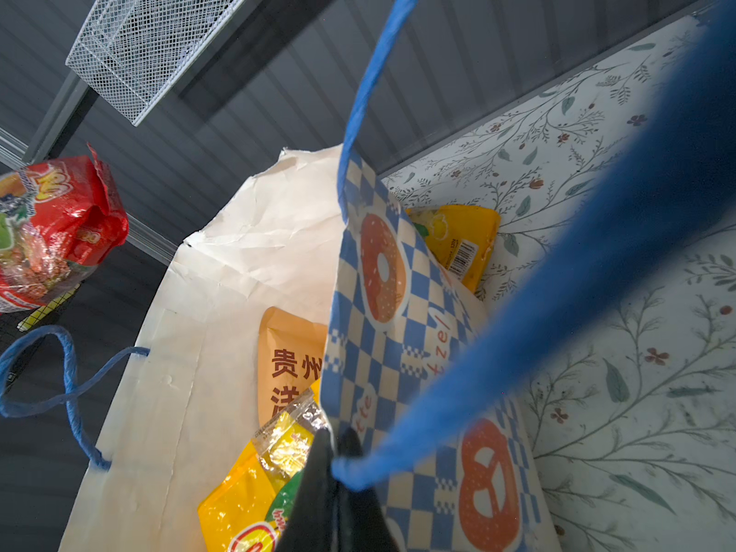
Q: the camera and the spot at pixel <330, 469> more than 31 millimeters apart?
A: yes
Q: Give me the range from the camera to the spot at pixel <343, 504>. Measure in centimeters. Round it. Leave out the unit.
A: 7
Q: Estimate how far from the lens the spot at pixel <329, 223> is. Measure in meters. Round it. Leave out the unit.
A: 0.23
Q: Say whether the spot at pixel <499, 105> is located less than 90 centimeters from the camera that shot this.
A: yes
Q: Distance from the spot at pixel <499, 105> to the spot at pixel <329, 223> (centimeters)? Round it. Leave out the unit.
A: 49
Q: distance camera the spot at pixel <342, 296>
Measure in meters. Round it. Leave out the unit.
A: 0.11
